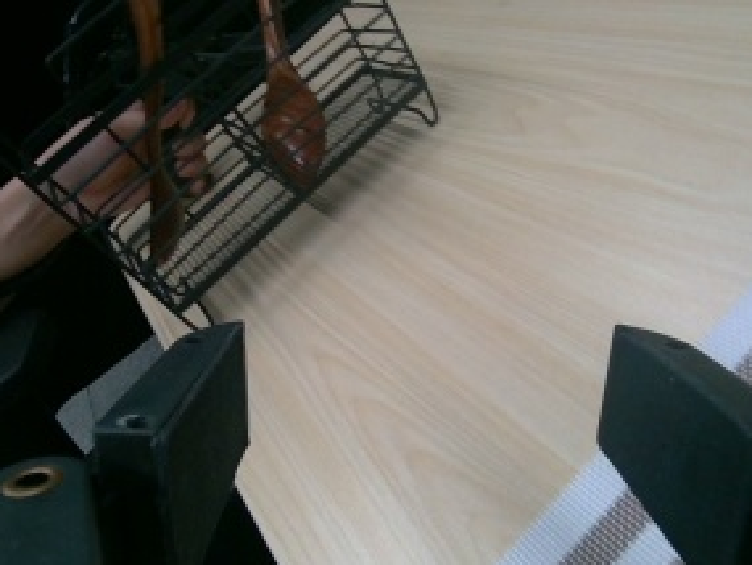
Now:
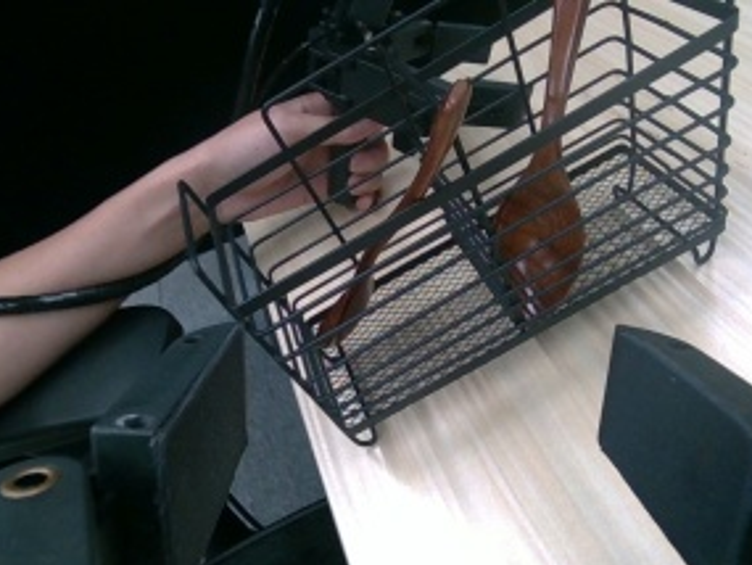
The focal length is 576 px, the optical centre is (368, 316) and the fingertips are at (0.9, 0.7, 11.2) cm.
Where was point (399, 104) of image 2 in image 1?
[180, 74]
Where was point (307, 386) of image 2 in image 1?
[142, 282]
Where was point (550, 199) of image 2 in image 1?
[288, 90]
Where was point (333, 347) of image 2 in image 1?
[162, 266]
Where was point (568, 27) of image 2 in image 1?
out of view
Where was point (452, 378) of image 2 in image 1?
[250, 247]
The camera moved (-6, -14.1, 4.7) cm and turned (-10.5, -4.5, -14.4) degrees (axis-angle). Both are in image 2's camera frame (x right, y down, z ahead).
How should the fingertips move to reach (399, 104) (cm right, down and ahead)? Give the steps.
Match in image 1: (180, 74)
Lens distortion: small
With the camera's turn undone = (180, 74) rotated by (10.5, 4.5, 14.4) degrees = (296, -94)
Disparity in y = -94 - 104 = -198 px
Pixels from centre = -94 - 316 = -410 px
Depth = (focal length * move down - pixels from centre * move ahead) / disparity = (576 * (-14.1) - (-410) * 4.7) / (-198) = (-8121.6 - (-1927)) / (-198) = -6194.6 / (-198) = 31.3 cm
Right of the camera = (x - centre x) * depth / focal length = (399 - 368) * 31.3 / 576 = 1.7 cm
Down from the camera = (y - centre y) * depth / focal length = (104 - 316) * 31.3 / 576 = -11.5 cm
From the fingertips = (right, down, depth) - fingertips = (1.7, -11.5, 31.3) - (0.9, 0.7, 11.2) = (0.8, -12.2, 20.1) cm
If I closed now, would that point be between the fingertips? no
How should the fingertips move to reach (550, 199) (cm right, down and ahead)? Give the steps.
Match in image 1: (288, 90)
Lens distortion: small
With the camera's turn undone = (288, 90) rotated by (10.5, 4.5, 14.4) degrees = (406, -49)
Disparity in y = -49 - 199 = -248 px
Pixels from centre = -49 - 316 = -365 px
Depth = (focal length * move down - pixels from centre * move ahead) / disparity = (576 * (-14.1) - (-365) * 4.7) / (-248) = (-8121.6 - (-1715.5)) / (-248) = -6406.1 / (-248) = 25.8 cm
Right of the camera = (x - centre x) * depth / focal length = (550 - 368) * 25.8 / 576 = 8.2 cm
Down from the camera = (y - centre y) * depth / focal length = (199 - 316) * 25.8 / 576 = -5.2 cm
From the fingertips = (right, down, depth) - fingertips = (8.2, -5.2, 25.8) - (0.9, 0.7, 11.2) = (7.3, -5.9, 14.6) cm
If I closed now, would that point be between the fingertips? no
